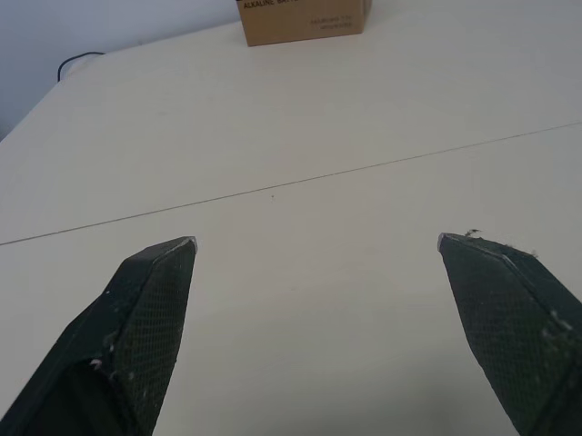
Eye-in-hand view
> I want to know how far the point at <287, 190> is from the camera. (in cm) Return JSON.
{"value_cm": 22.6}
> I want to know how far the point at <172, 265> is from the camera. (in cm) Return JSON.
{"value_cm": 8.1}
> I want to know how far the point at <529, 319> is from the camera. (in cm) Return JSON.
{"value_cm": 6.2}
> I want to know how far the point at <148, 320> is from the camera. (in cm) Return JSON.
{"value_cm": 6.7}
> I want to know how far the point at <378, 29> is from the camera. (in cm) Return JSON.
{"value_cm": 42.2}
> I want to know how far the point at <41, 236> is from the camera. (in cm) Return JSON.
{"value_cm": 24.5}
